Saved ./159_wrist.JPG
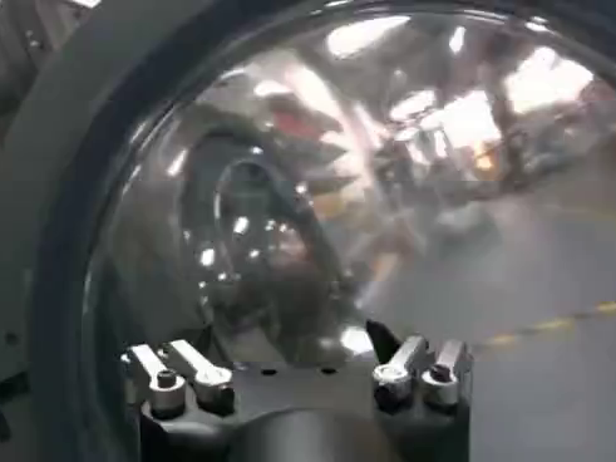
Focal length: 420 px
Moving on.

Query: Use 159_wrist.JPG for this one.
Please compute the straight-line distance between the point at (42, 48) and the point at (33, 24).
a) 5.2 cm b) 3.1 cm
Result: b
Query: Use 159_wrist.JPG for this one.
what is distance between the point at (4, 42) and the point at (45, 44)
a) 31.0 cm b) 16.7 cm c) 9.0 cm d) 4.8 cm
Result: d
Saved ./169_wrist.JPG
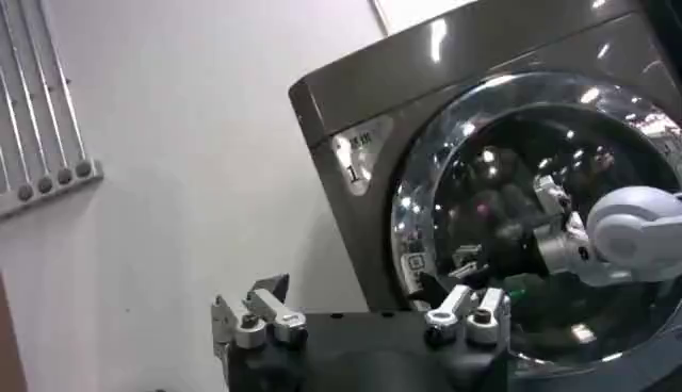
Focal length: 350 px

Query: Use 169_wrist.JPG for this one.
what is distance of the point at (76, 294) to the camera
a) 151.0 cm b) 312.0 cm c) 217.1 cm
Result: a
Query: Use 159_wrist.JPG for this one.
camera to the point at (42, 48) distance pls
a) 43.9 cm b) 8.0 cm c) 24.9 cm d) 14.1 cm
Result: a
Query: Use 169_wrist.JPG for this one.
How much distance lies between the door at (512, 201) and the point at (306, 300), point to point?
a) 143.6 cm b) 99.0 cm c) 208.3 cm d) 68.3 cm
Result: b
